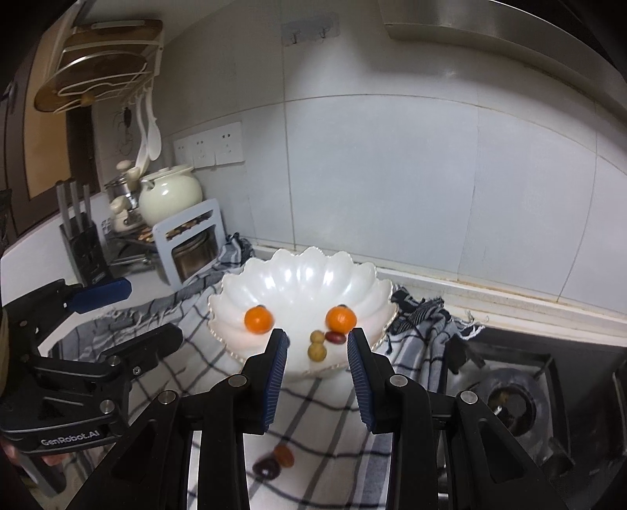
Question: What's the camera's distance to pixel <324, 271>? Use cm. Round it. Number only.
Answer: 47

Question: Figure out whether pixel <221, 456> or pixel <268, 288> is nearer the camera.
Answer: pixel <221, 456>

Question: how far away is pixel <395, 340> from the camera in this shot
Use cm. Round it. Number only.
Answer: 35

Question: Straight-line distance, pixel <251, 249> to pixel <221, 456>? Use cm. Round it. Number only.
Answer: 53

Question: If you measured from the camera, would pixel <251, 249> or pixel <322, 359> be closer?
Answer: pixel <322, 359>

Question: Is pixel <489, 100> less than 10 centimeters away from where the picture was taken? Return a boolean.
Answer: false

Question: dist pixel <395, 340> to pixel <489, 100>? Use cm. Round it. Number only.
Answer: 41

